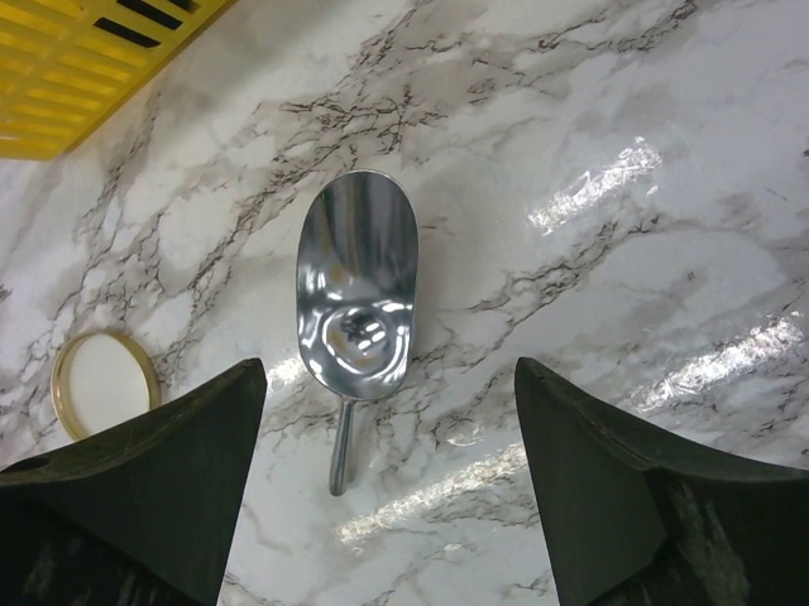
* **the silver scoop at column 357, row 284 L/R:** left
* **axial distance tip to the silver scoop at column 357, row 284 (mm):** 75
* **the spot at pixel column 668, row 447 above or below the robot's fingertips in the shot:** below
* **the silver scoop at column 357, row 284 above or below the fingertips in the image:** above
